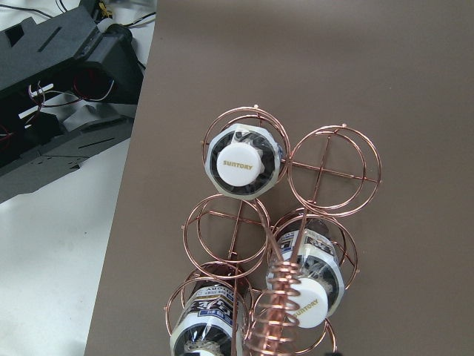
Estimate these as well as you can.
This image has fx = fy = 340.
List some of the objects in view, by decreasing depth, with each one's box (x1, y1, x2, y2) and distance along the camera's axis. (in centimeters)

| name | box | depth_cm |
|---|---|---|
| plastic bottle | [170, 265, 244, 356] | 29.8 |
| plastic bottle | [277, 218, 344, 328] | 26.3 |
| copper wire bottle rack | [164, 105, 381, 356] | 25.1 |
| plastic bottle | [205, 123, 284, 200] | 24.4 |

